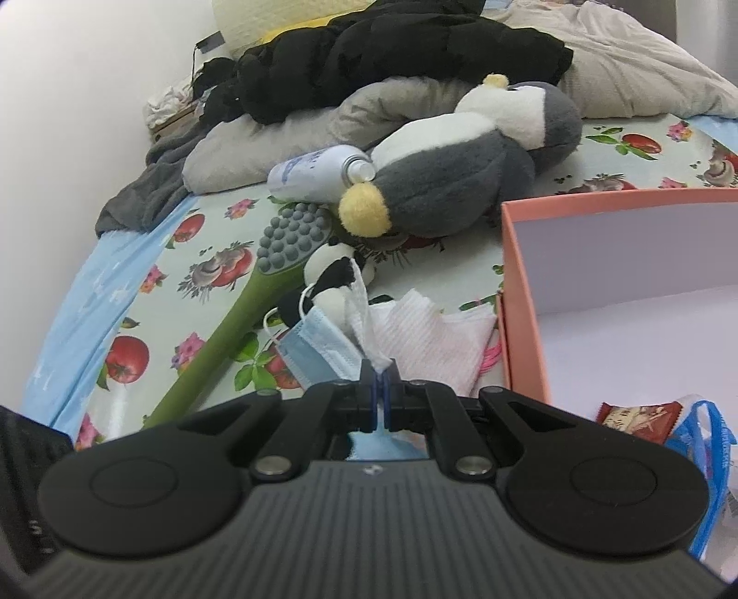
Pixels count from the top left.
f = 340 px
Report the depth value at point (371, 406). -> Point (371, 406) sits about 9.6 centimeters away.
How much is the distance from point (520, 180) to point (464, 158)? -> Roughly 7.2 centimeters in a straight line.
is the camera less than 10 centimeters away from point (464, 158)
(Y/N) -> N
